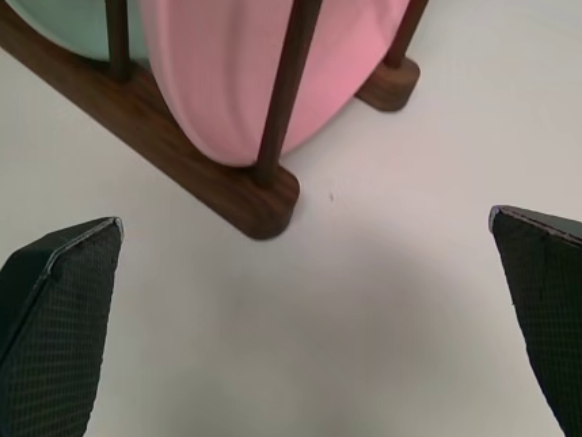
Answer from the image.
Q: Am I right that point x=16, y=281 is closer to the camera than point x=229, y=316, or not? True or false?
A: true
Q: I want to know how far point x=227, y=67 is from the camera. (in mm) Digits only.
A: 162
Q: What's the depth to point x=541, y=311 (mm)? Digits only.
A: 88
Q: camera to point x=152, y=136 distance pls
(in mm) Digits only.
A: 196
